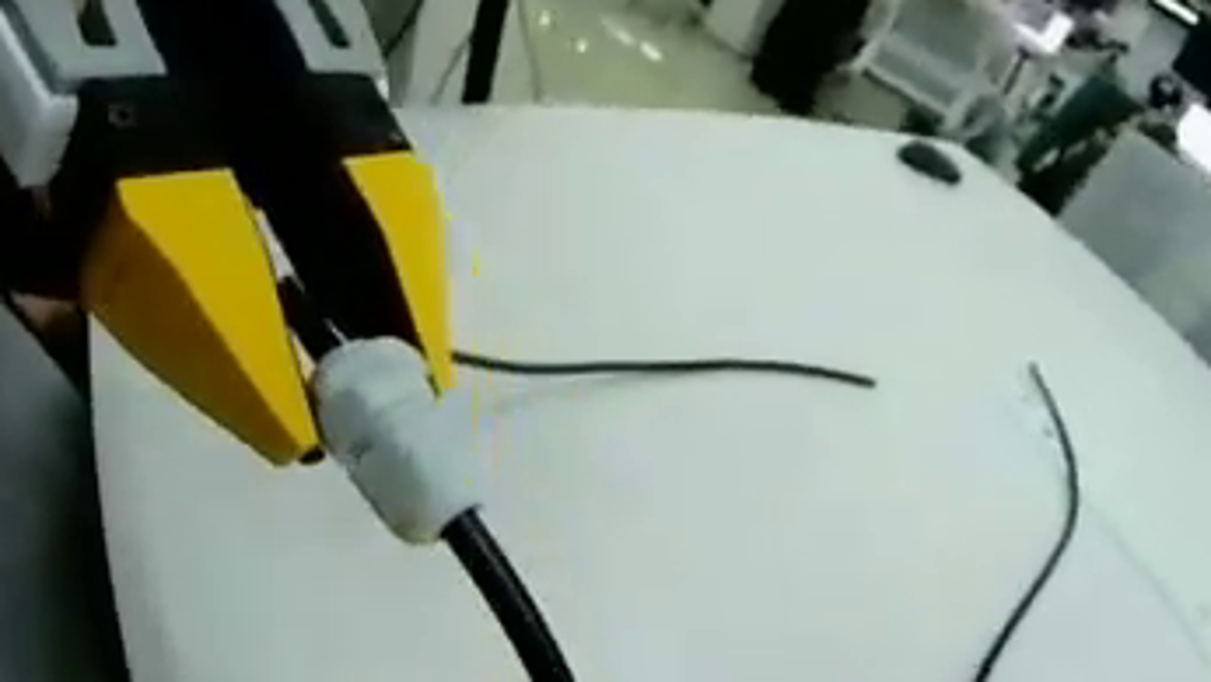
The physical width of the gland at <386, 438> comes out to 0.7 inches.
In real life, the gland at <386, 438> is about 1.2 inches long.
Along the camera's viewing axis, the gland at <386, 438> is 4.2 inches out.
